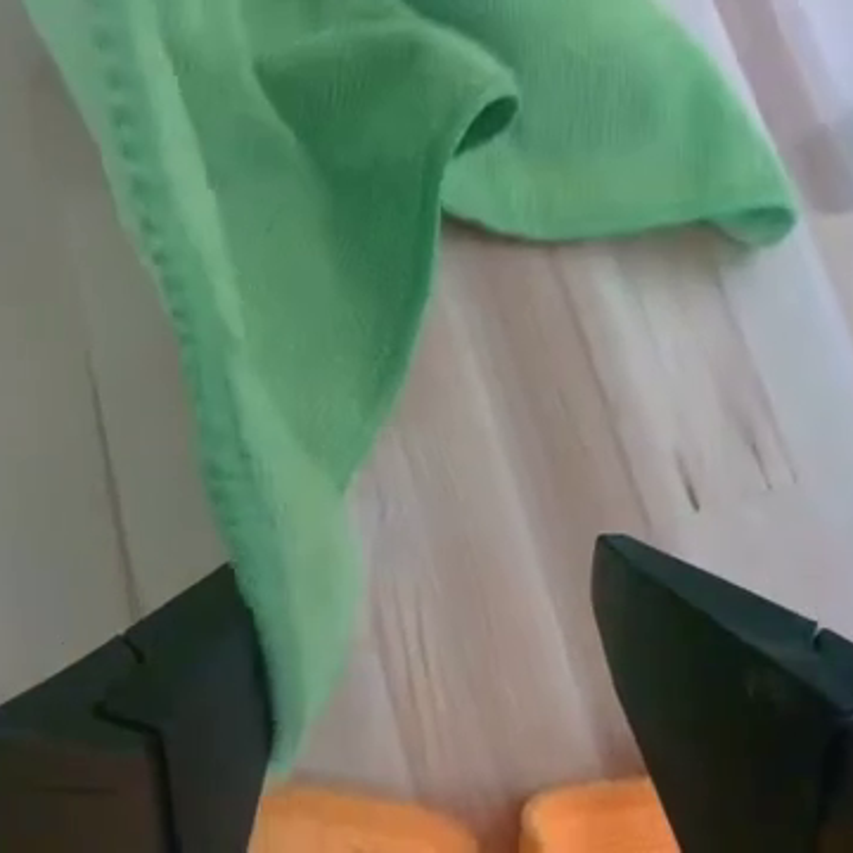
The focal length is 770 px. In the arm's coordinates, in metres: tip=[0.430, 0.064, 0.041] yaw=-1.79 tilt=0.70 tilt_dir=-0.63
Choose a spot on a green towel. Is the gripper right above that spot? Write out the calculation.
Green towel: at (302, 119)
Going straight down, the gripper lands at: (339, 587)
Offset right in the picture ≈ -0.013 m
Offset up in the picture ≈ 0.102 m
Picture right, in the arm's axes = (cos(yaw), sin(yaw)) = (cos(-1.79), sin(-1.79)) = (-0.217, -0.976)
Picture up, in the arm's axes = (-sin(yaw), cos(yaw)) = (0.976, -0.217)
Move = offset right · picture right + offset up · picture up = -0.013 · (-0.217, -0.976) + 0.102 · (0.976, -0.217) = (0.102, -0.009) m
Target = tip + move = (0.430, 0.064) + (0.102, -0.009) = (0.532, 0.055) m
Distance to move = √(0.102² + (-0.009)²) = 0.102 m
Lined up (within 0.02 m)? 0.102 ≥ 0.02, so no
